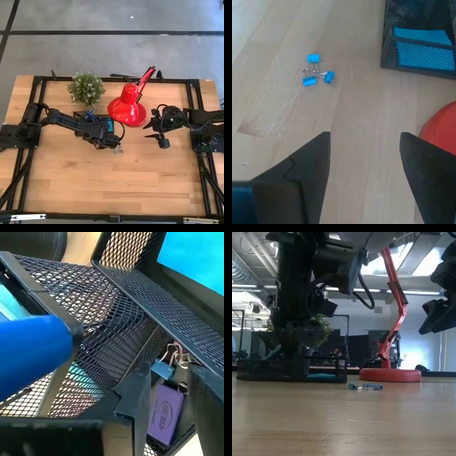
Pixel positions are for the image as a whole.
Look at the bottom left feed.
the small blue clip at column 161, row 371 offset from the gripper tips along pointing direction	1.7 in
